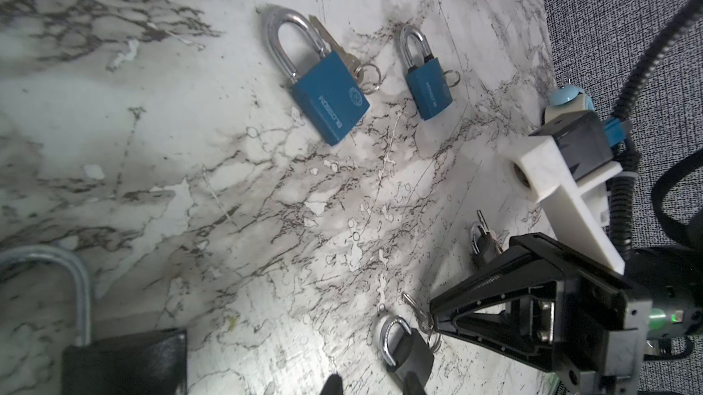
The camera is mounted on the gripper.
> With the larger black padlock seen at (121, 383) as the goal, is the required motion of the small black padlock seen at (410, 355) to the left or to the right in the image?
Left
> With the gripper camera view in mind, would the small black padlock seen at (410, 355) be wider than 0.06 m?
No
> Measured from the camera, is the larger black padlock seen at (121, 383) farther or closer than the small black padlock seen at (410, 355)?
Closer
